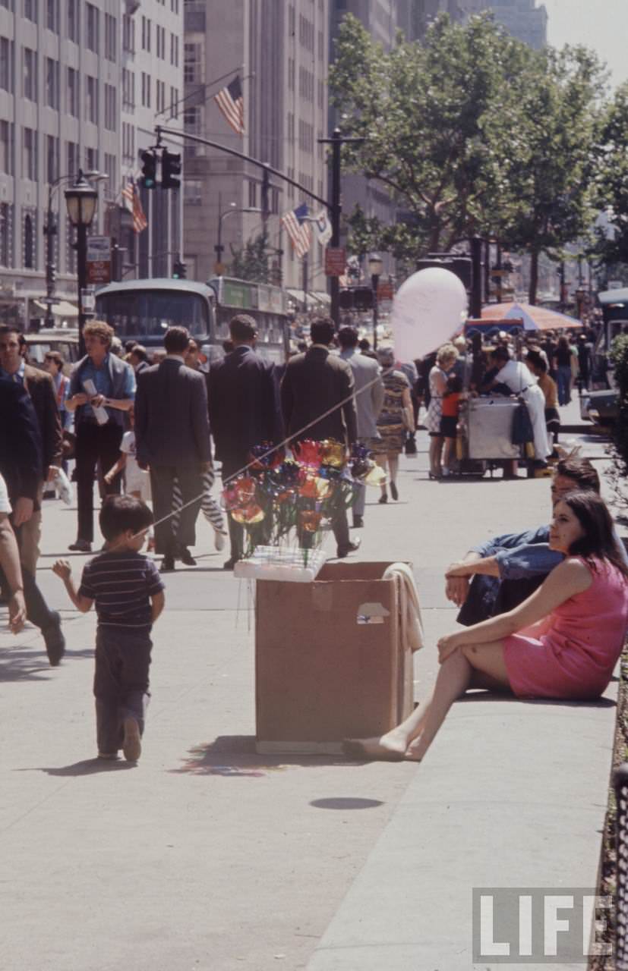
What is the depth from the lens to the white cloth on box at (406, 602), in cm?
823.4
